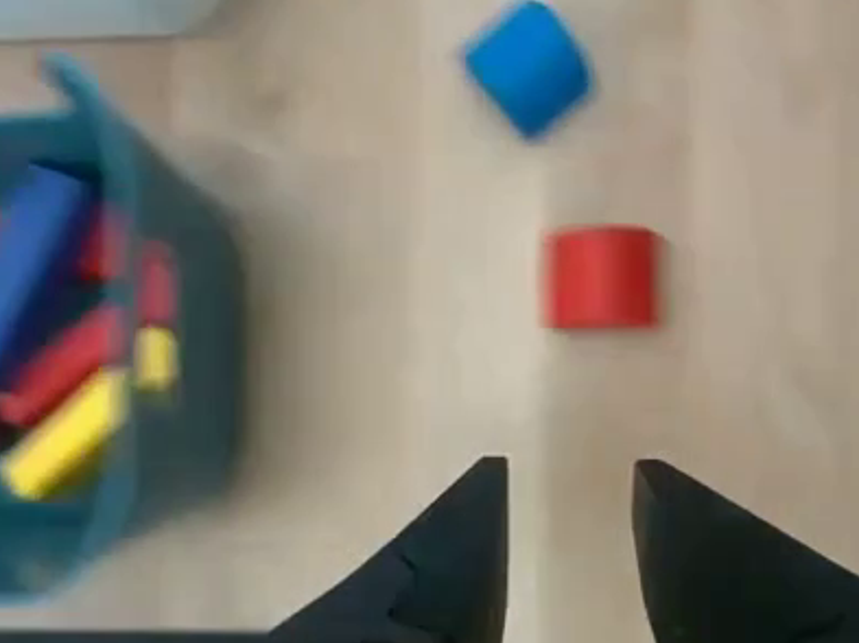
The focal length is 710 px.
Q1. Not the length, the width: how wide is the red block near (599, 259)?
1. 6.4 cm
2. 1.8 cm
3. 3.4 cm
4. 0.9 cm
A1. 3

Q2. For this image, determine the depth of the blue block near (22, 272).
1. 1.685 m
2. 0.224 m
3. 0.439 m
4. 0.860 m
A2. 2

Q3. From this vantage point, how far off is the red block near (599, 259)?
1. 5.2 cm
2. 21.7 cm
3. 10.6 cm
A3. 2

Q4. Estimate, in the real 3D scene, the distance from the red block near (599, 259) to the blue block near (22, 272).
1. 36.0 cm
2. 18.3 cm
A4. 2

